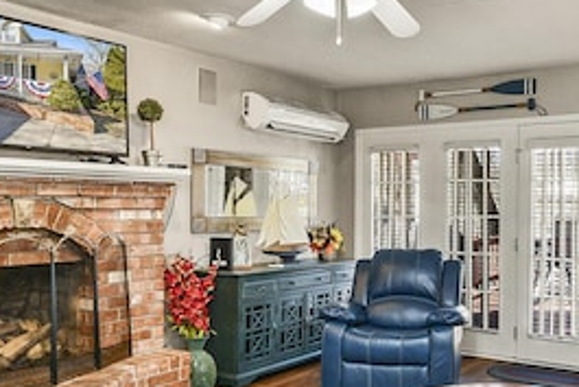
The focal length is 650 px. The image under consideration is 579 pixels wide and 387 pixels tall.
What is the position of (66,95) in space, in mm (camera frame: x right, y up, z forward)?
(-1285, 565, 4176)

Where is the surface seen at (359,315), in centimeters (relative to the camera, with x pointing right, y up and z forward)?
(50, -85, 438)

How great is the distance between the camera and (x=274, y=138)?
5744 millimetres

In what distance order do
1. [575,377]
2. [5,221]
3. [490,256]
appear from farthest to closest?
[490,256] > [575,377] > [5,221]

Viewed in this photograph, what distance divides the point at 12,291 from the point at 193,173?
5.00 feet

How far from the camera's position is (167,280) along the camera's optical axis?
182 inches

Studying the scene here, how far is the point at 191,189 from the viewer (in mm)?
5019

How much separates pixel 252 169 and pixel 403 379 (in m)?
2.21

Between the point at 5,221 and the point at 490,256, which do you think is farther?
the point at 490,256

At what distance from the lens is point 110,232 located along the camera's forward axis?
429 centimetres

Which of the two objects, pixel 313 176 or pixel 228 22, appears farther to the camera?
pixel 313 176

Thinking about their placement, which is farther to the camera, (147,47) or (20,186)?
(147,47)

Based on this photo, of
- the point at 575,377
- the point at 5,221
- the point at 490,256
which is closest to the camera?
the point at 5,221

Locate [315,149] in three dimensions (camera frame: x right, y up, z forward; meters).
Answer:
(0.28, 0.40, 6.23)

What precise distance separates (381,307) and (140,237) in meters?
1.66

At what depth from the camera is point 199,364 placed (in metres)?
4.49

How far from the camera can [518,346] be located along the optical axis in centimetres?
522

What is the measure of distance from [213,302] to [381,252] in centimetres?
129

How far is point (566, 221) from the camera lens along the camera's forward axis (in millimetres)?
5044

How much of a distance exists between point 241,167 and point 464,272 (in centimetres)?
215

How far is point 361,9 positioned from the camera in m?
2.87

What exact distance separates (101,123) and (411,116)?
2818 millimetres

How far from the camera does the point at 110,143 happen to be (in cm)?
437
